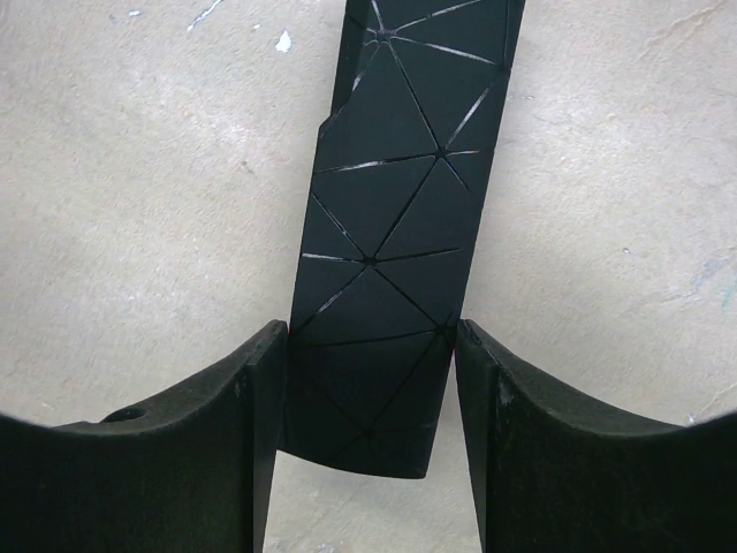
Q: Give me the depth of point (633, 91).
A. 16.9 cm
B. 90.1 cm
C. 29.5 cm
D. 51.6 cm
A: A.
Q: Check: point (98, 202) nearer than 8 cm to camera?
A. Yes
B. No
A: B.
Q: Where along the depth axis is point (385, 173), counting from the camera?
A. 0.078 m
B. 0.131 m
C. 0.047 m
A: B.
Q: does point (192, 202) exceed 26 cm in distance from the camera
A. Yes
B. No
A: B.
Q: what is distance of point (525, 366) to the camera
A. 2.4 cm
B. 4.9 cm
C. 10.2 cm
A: C.
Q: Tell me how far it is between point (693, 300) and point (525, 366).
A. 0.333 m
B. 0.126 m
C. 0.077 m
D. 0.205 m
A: B.
